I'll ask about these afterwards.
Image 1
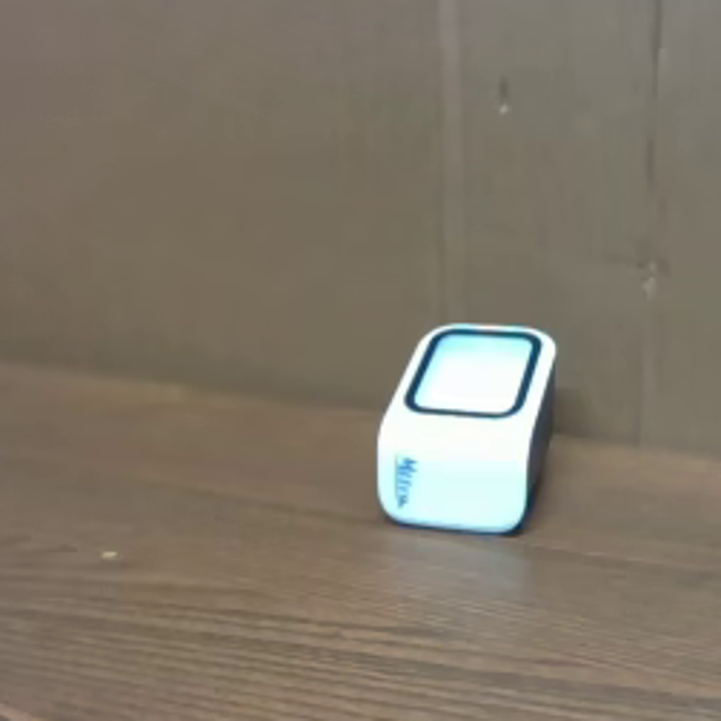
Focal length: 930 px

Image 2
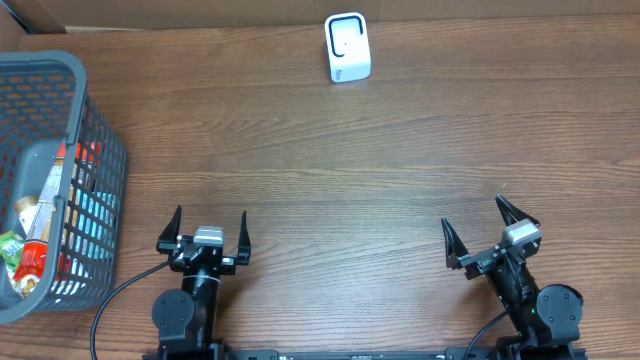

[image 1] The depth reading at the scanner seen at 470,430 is 524 mm.
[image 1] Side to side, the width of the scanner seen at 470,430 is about 94 mm.
